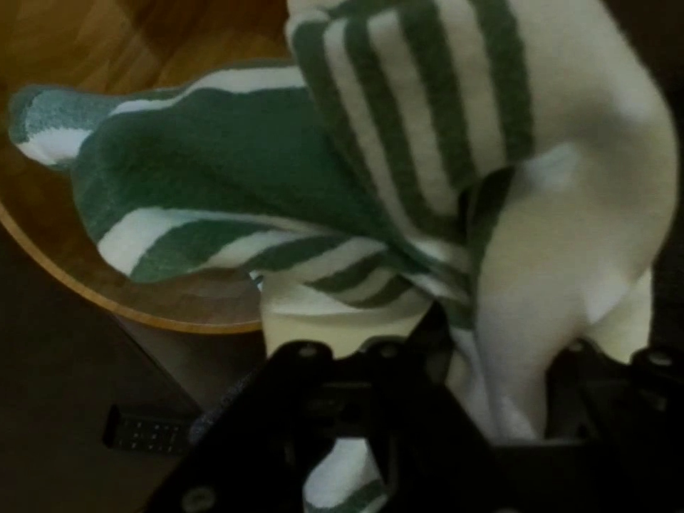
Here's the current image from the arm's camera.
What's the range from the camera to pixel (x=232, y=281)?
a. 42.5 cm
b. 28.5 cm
a.
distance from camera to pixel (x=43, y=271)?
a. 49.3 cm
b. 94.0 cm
a.
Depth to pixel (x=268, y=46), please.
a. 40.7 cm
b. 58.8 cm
a.
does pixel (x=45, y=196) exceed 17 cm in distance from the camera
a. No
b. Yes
b.
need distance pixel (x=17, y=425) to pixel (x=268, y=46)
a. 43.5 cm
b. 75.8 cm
a.
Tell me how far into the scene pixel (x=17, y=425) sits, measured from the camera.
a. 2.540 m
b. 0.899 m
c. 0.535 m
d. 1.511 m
c.
